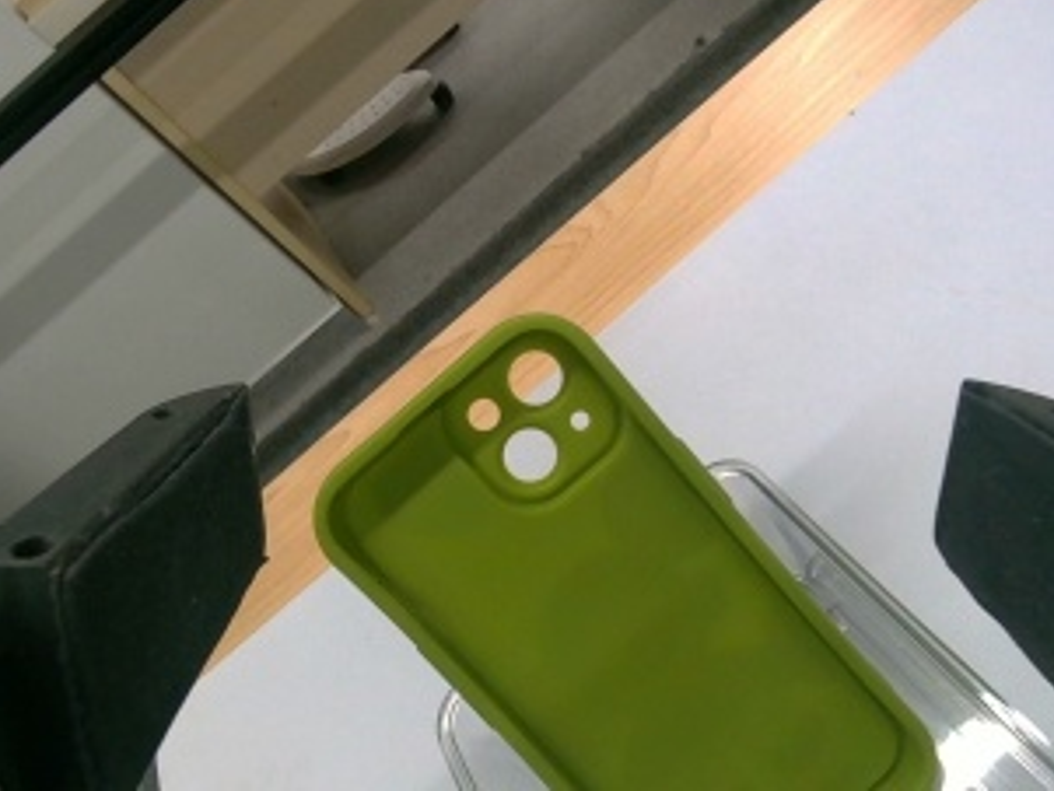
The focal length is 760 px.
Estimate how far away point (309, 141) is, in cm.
127.8
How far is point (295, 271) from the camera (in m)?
1.362
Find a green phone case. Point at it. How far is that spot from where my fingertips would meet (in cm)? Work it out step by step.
Where the fingertips would meet: at (586, 414), depth: about 11.2 cm
Green phone case: at (583, 589), depth: about 18.1 cm
Forward = object depth - fingertip depth = 18.1 - 11.2 = 6.9 cm
Right of the fingertips: about 0.6 cm
Down from the fingertips: about 4.6 cm
Distance = sqrt(forward^2 + right^2 + down^2) = sqrt(6.9^2 + 0.6^2 + 4.6^2) = 8.3 cm
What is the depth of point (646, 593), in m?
0.181
